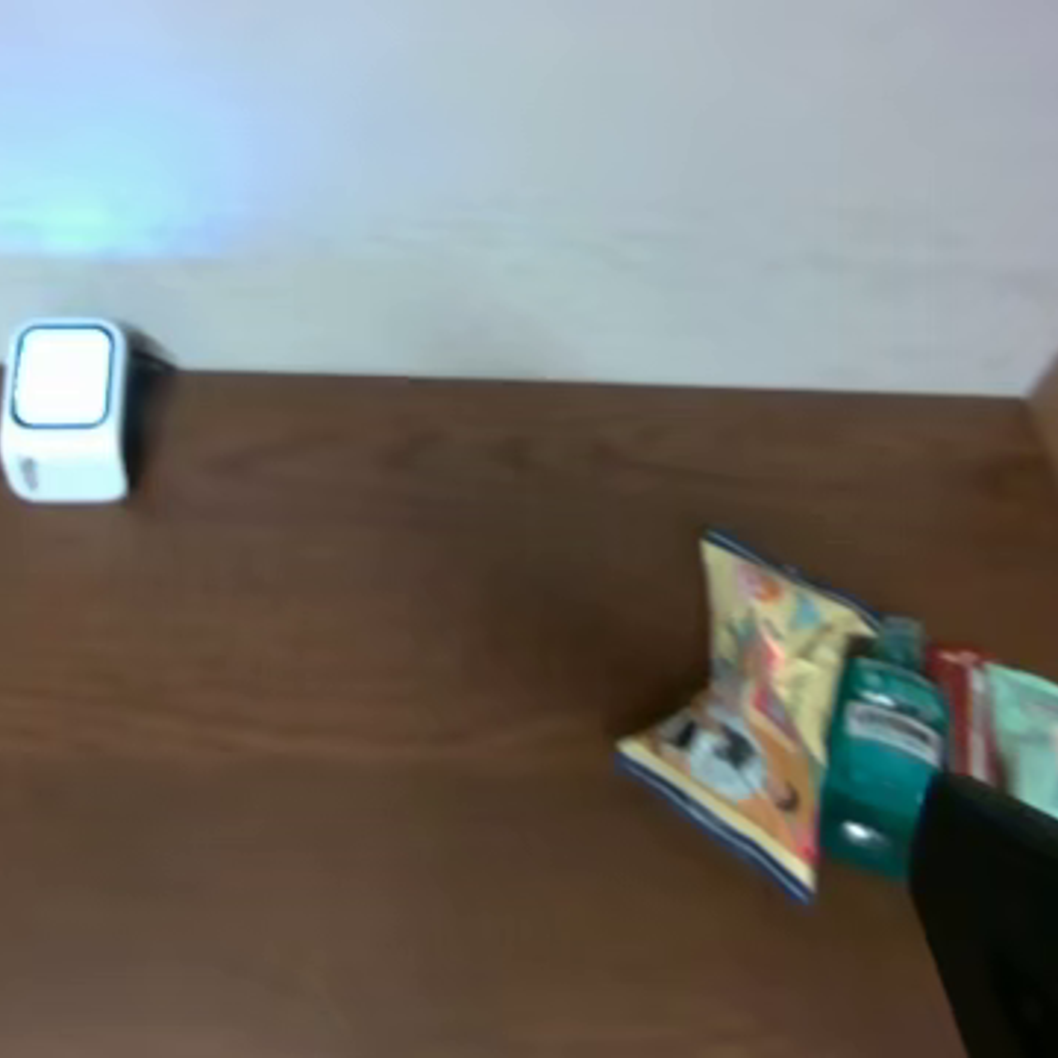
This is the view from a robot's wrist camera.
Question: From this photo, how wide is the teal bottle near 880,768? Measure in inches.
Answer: 2.9

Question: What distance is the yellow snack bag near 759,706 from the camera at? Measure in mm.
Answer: 582

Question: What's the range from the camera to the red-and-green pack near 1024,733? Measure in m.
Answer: 0.626

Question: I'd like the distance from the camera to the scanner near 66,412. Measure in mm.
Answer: 703

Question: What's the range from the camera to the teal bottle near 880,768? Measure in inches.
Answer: 23.9

